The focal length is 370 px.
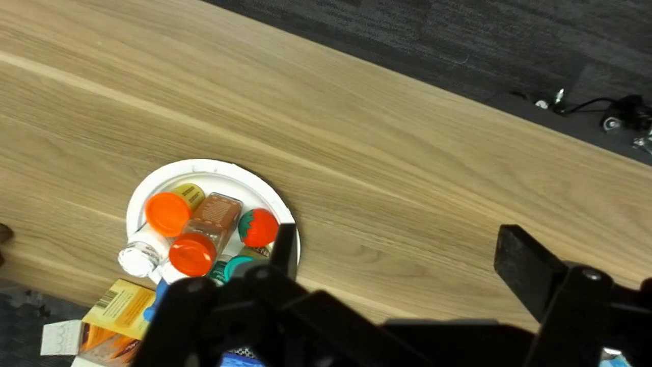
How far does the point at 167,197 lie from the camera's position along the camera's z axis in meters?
0.395

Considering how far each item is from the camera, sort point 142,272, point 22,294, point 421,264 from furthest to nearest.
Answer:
point 22,294 > point 421,264 > point 142,272

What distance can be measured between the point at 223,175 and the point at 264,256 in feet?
0.368

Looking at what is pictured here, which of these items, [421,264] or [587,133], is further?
[587,133]

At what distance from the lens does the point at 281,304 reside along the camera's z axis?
0.320 ft

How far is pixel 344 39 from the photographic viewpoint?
136.7cm

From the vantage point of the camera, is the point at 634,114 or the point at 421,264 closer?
the point at 421,264

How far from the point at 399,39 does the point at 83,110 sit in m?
1.158

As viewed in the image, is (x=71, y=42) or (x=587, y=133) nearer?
(x=71, y=42)

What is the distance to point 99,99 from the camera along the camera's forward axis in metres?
0.421

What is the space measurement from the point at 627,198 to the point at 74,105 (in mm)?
632

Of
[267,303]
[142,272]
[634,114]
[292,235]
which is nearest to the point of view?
[267,303]

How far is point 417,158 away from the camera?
41.9cm

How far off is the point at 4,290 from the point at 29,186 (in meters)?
0.427

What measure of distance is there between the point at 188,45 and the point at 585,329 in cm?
40.9

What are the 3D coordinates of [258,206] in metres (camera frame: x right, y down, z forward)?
(-0.085, 0.025, 0.457)

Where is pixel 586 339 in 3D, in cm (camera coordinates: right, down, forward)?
(5.6, 3.3, 8.1)

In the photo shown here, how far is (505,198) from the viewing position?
0.429m

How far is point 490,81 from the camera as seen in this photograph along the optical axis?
1.382 m

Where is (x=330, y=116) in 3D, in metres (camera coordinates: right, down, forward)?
(0.003, -0.075, 0.408)

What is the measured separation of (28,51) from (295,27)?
42.14 inches

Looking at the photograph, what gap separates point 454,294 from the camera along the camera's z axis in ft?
1.601

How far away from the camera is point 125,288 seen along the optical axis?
1.670 feet
